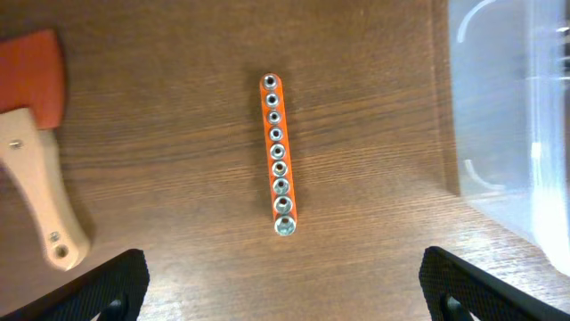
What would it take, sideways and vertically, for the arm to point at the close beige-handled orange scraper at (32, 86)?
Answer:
Move the gripper 18.9 centimeters to the left and 2.8 centimeters up.
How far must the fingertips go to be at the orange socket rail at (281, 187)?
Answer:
12.4 centimeters in a straight line.
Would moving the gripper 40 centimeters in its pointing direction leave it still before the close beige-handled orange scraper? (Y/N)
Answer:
N
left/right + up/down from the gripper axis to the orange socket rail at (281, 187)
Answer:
The alignment correction needed for the orange socket rail at (281, 187) in the gripper's own frame is 0.2 centimeters to the left and 4.2 centimeters down.
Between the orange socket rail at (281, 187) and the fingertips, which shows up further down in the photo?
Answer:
The fingertips are further down in the photo.
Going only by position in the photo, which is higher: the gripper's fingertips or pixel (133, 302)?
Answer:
In the photo, the gripper's fingertips appear higher than pixel (133, 302).
